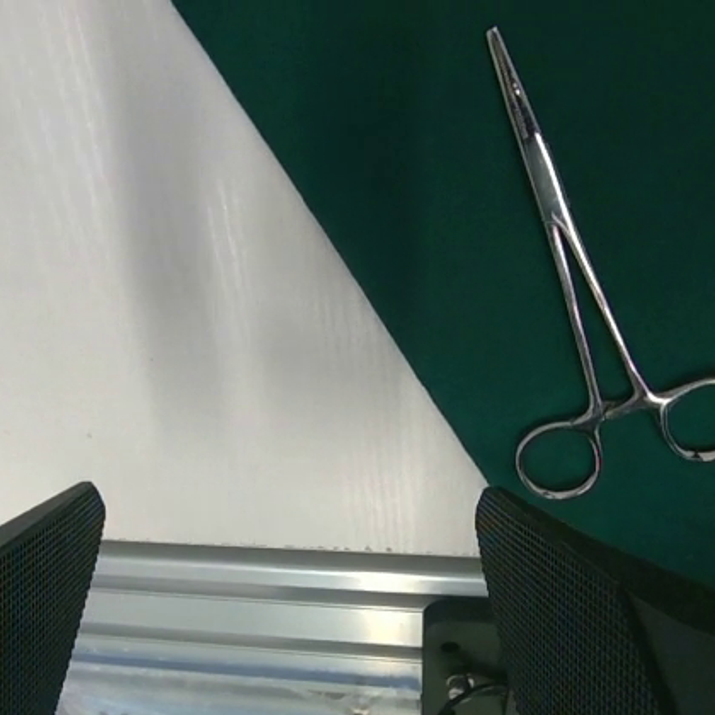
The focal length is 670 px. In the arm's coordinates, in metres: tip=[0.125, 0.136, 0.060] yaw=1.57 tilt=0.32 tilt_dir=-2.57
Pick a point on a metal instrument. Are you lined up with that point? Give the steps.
Metal instrument: pixel (557, 217)
Going straight down, the gripper lands at: (323, 383)
Offset right in the picture ≈ 0.054 m
Offset up in the picture ≈ 0.052 m
Picture right, in the arm's axes = (cos(yaw), sin(yaw)) = (cos(1.57), sin(1.57)) = (0.001, 1.000)
Picture up, in the arm's axes = (-sin(yaw), cos(yaw)) = (-1.000, 0.001)
Move = offset right * picture right + offset up * picture up = 0.054 * (0.001, 1.000) + 0.052 * (-1.000, 0.001) = (-0.052, 0.054) m
New position = tip + move = (0.125, 0.136) + (-0.052, 0.054) = (0.073, 0.190) m
Distance to move = sqrt((-0.052)^2 + 0.054^2) = 0.075 m
Lined up (within 0.02 m)? 0.075 >= 0.02, so no
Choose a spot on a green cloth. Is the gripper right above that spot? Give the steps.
Green cloth: pixel (681, 111)
Going straight down, the gripper lands at: (323, 383)
Offset right in the picture ≈ 0.074 m
Offset up in the picture ≈ 0.076 m
Picture right, in the arm's axes = (cos(yaw), sin(yaw)) = (cos(1.57), sin(1.57)) = (0.001, 1.000)
Picture up, in the arm's axes = (-sin(yaw), cos(yaw)) = (-1.000, 0.001)
Move = offset right * picture right + offset up * picture up = 0.074 * (0.001, 1.000) + 0.076 * (-1.000, 0.001) = (-0.076, 0.074) m
New position = tip + move = (0.125, 0.136) + (-0.076, 0.074) = (0.049, 0.210) m
Distance to move = sqrt((-0.076)^2 + 0.074^2) = 0.106 m
Lined up (within 0.02 m)? 0.106 >= 0.02, so no
